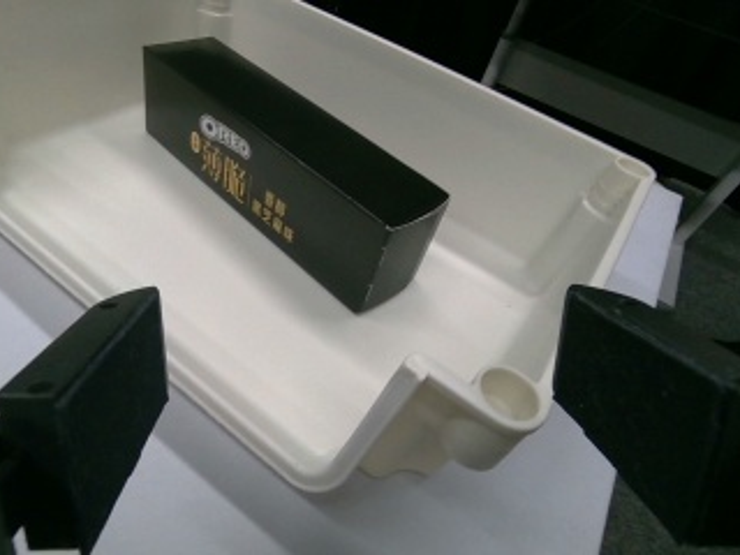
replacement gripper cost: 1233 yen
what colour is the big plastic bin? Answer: the plastic bin is white.
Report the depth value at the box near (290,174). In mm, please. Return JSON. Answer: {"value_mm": 235}
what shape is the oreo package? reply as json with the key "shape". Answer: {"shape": "long rectangular box"}
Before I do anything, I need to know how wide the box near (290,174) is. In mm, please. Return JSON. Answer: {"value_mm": 69}
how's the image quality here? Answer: a bit soft and grainy
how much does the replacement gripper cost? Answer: the replacement gripper costs 1233 yen.
